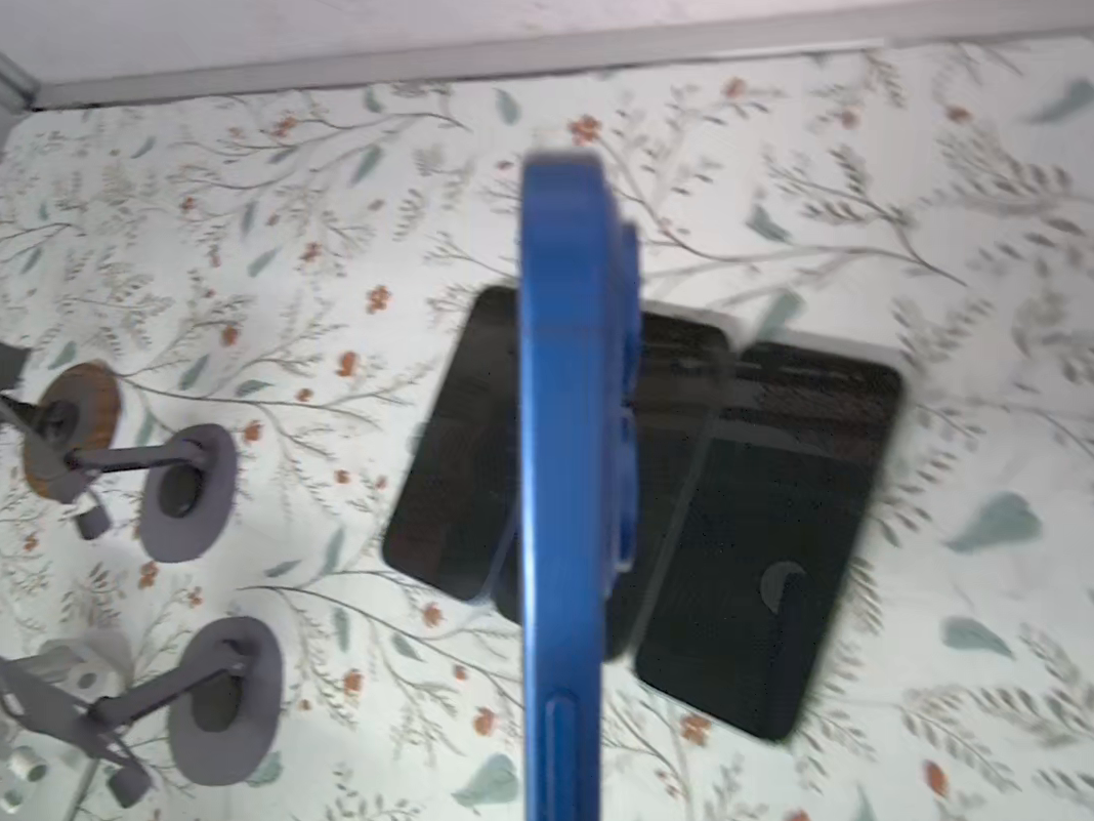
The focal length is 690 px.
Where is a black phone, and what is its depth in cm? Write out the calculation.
Pixel: (800, 432)
Endpoints: (708, 713), (827, 353)
Apparent size = sqrt((827 - 708)^2 + (713 - 353)^2) = 379 px
True size: about 14.5 cm
Depth = focal length * true size / apparent size = 690 * 14.5 / 379 = 26.4 cm
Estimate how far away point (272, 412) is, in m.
0.414
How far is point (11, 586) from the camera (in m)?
0.474
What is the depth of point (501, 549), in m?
0.322
